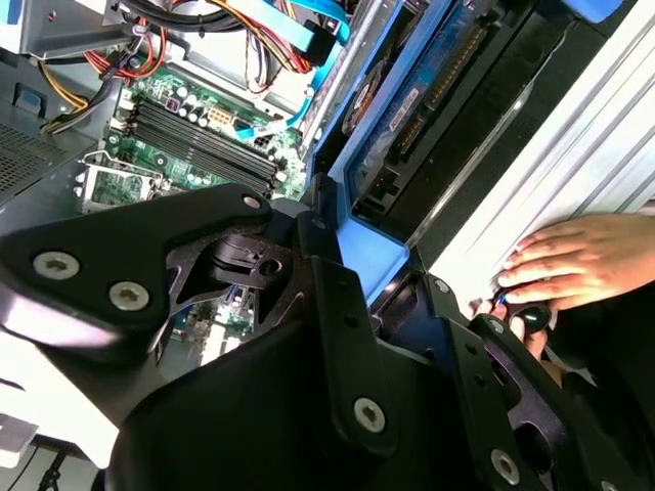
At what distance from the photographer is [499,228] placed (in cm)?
44.5

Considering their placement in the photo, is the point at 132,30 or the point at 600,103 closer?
the point at 132,30

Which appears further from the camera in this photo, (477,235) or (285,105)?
(477,235)

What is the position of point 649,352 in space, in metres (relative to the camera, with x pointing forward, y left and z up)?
(0.592, -0.478, -0.161)

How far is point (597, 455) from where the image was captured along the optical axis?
0.279ft

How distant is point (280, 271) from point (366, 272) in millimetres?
39

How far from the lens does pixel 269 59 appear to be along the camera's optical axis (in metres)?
0.324

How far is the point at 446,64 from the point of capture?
0.397 ft

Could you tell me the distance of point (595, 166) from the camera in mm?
409

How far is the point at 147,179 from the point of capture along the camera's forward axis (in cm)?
37.9

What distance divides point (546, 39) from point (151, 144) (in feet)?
1.095

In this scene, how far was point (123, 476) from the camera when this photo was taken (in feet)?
0.164

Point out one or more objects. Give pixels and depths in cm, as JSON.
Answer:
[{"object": "disk", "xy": [425, 97], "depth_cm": 12.7}]

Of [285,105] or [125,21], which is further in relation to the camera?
[285,105]

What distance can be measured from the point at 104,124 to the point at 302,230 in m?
0.340

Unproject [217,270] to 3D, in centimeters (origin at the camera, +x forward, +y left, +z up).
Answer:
(10.4, 2.8, -0.7)

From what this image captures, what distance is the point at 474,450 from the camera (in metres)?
0.069

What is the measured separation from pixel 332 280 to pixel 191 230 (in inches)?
1.29
